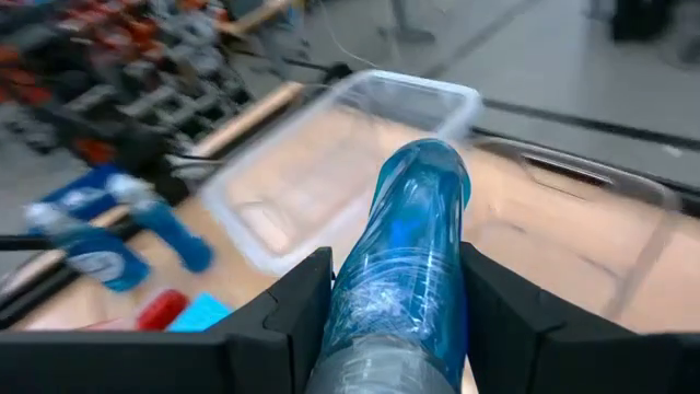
| camera range to the spot at <287, 34> | 365.6 cm |
| viewer distance to the spot at <503, 224> | 39.2 cm |
| the spot at <123, 26> farther than the spot at <177, 165> by | 106.0 cm |
